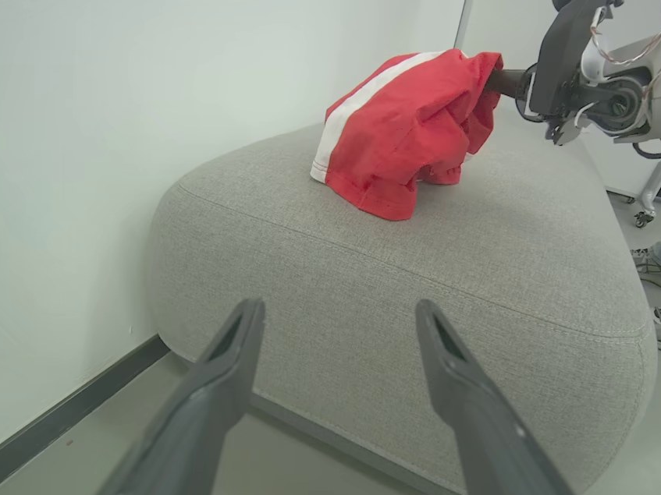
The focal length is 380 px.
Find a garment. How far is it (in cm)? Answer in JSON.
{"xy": [412, 119], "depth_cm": 34.5}
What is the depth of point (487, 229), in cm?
37.3
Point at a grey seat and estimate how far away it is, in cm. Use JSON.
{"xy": [509, 250], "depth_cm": 35.1}
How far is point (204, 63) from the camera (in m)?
0.47
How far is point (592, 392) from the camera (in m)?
0.30
